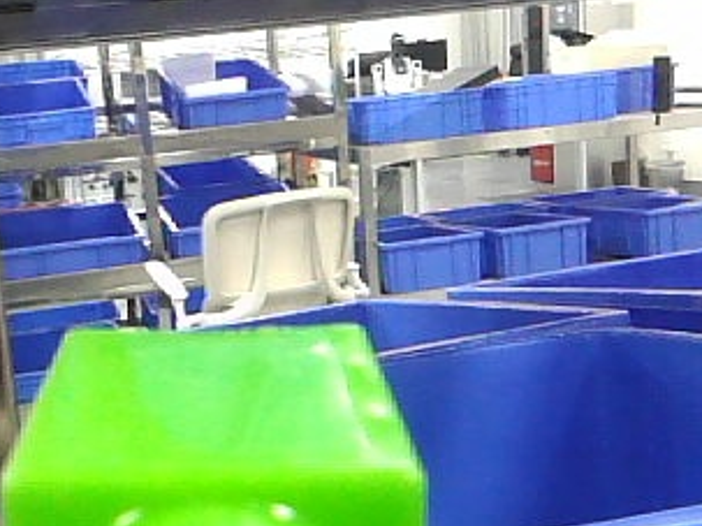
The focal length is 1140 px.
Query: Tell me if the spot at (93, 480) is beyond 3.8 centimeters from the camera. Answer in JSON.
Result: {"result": true}
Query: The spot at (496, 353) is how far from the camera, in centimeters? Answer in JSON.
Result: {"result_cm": 73.7}
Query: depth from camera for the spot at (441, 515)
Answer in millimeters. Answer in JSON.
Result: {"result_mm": 735}
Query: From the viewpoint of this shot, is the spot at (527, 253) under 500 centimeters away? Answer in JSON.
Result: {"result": true}
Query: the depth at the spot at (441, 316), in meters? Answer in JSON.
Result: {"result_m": 1.026}
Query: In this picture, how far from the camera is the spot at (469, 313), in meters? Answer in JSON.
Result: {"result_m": 0.986}
